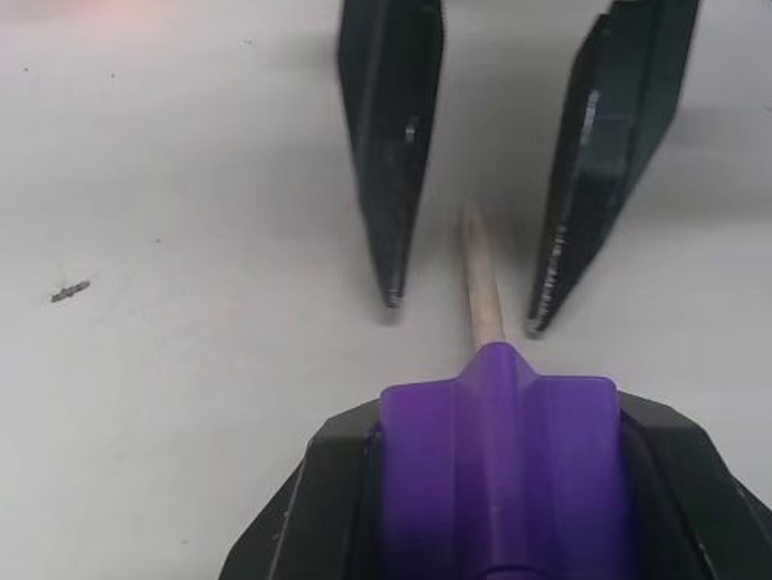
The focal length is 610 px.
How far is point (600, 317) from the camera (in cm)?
11.2
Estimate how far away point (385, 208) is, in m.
0.10
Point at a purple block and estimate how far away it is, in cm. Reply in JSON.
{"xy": [504, 498], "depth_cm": 6.9}
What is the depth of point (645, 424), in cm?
7.7
